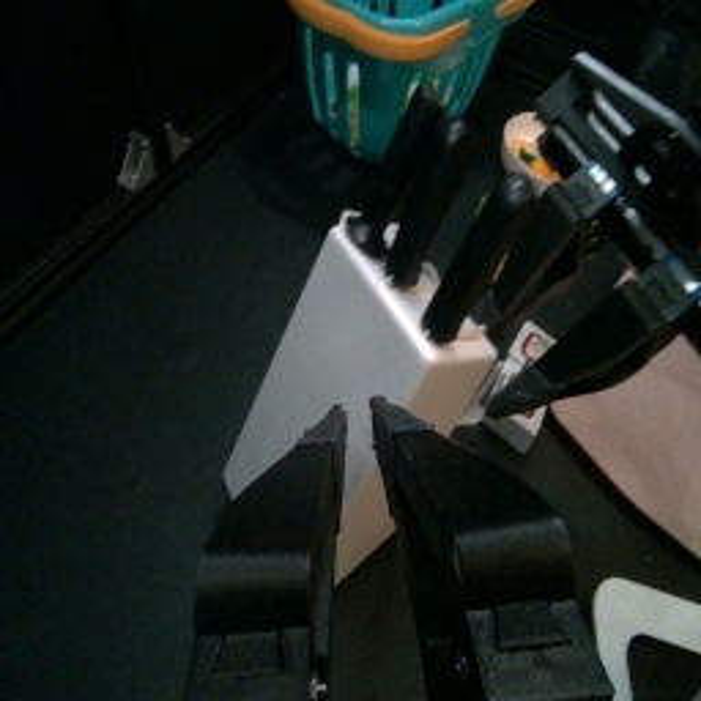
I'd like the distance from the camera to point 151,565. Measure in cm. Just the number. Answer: 24.5
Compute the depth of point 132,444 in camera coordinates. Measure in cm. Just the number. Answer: 27.9
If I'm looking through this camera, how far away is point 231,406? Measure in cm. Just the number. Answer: 29.8
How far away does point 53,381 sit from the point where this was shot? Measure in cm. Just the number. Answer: 29.5
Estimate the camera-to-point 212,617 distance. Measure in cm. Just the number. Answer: 6.9
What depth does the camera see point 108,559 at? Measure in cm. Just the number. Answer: 24.5
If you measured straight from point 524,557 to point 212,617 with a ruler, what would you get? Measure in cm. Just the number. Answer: 5.2
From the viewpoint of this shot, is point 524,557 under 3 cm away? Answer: No
